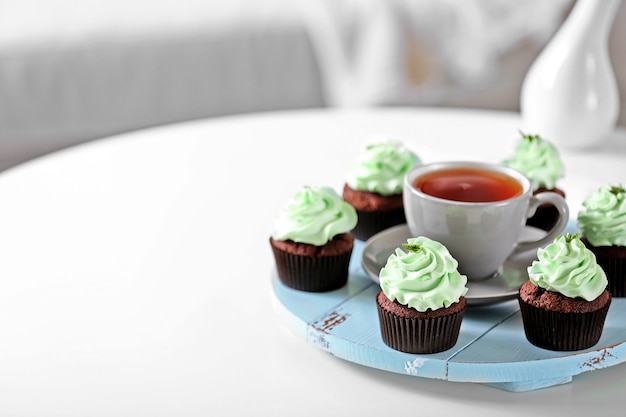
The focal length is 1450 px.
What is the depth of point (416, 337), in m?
1.042
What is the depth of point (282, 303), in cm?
112.4
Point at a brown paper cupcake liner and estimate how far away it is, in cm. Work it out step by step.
Location: (562, 327)
Endpoints: (523, 325), (602, 329)
Size in the image = √((602 - 523)² + (329 - 325)²) = 79 px
Physical size ≈ 5.7 cm
Depth = focal length × physical size / size in the image = 1450 × 5.7 / 79 = 104.6 cm
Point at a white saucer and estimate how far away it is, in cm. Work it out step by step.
Location: (475, 288)
Endpoints: (363, 250), (527, 278)
Size in the image = √((527 - 363)² + (278 - 250)²) = 166 px
Physical size ≈ 13.3 cm
Depth = focal length × physical size / size in the image = 1450 × 13.3 / 166 = 116.2 cm
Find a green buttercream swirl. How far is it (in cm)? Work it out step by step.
Location: (423, 276)
Endpoints: (381, 269), (466, 283)
Size in the image = √((466 - 381)² + (283 - 269)²) = 86 px
Physical size ≈ 6.2 cm
Depth = focal length × physical size / size in the image = 1450 × 6.2 / 86 = 104.5 cm
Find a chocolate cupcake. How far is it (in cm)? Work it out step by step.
Location: (564, 297)
Endpoints: (561, 350), (568, 234)
Size in the image = √((568 - 561)² + (350 - 234)²) = 116 px
Physical size ≈ 8.4 cm
Depth = focal length × physical size / size in the image = 1450 × 8.4 / 116 = 105.0 cm
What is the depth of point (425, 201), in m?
1.122
